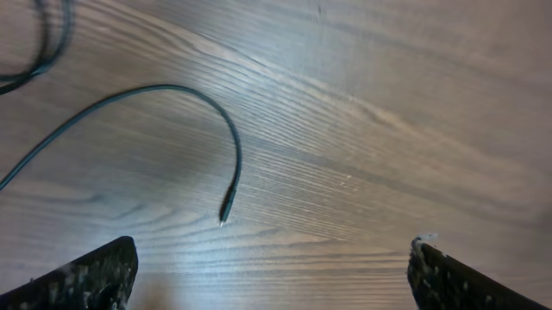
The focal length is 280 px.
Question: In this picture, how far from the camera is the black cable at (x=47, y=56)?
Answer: 217 millimeters.

